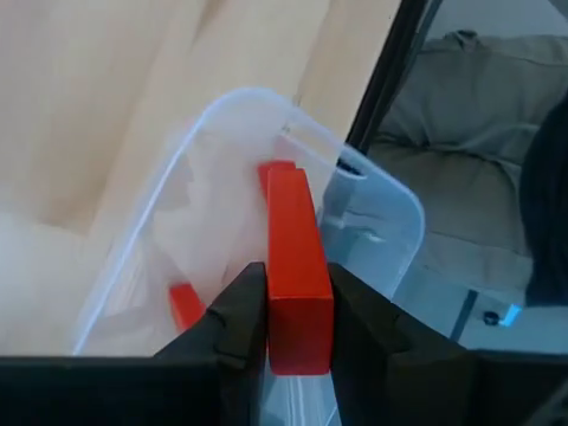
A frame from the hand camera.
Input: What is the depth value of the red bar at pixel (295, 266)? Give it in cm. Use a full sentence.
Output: The red bar at pixel (295, 266) is at a depth of 9.5 cm.
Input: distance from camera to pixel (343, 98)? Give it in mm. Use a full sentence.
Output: Measured from the camera, pixel (343, 98) is 272 mm away.
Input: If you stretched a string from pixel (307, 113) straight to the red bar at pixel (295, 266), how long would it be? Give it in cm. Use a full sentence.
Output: Measured in 3D, the distance from pixel (307, 113) to the red bar at pixel (295, 266) is 18.4 cm.
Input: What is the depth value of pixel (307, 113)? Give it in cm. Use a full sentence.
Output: Along the camera's viewing axis, pixel (307, 113) is 26.0 cm out.
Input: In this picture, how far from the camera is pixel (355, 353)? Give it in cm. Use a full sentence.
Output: The estimated depth of pixel (355, 353) from the camera is 7.2 cm.
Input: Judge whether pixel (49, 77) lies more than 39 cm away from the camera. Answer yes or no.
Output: no
